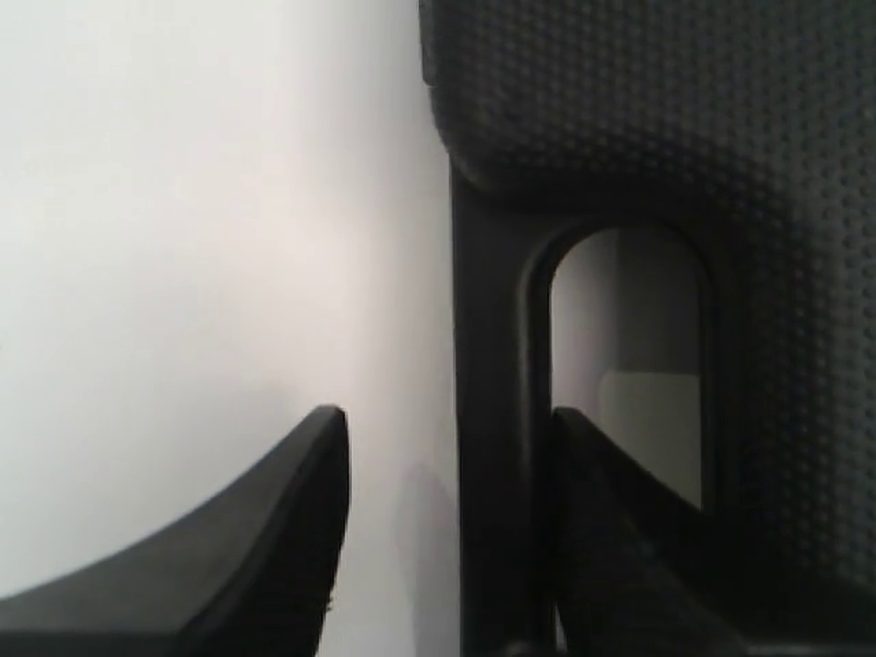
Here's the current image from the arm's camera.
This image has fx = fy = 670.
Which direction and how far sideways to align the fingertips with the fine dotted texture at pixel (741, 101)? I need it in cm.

Maybe 4 cm to the right.

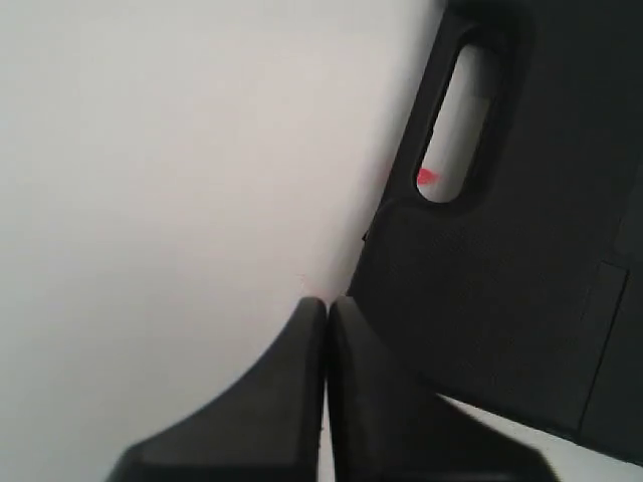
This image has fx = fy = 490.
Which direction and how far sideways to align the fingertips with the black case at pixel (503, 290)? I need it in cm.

Maybe 8 cm to the right.

